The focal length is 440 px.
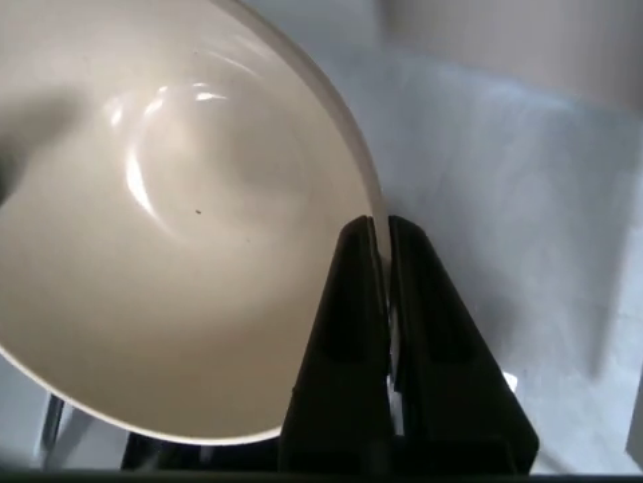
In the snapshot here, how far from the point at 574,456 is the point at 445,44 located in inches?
26.85

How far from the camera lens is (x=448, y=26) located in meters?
0.635

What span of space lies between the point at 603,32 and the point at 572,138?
0.151 metres

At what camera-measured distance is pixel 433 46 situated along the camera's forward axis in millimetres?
647

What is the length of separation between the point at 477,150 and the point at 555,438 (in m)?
0.480

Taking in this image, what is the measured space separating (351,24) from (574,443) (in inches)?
29.65

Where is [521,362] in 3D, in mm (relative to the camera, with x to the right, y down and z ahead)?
(321, 194, 685)

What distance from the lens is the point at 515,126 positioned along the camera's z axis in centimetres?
64.2

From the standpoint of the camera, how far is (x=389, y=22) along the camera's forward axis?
0.662 m

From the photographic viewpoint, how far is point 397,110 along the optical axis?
2.232 ft

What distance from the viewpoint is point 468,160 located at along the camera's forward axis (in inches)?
26.14

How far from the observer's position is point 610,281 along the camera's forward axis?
0.630 metres

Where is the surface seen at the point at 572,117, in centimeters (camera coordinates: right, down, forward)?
(36.9, -18.2, 62.2)

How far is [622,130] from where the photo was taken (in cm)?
60.7

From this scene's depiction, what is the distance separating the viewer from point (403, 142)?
2.245ft

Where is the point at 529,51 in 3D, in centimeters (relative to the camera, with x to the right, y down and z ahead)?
(27.1, -24.7, 55.3)

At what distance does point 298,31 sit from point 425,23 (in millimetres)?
199

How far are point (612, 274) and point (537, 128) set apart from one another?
0.806 ft
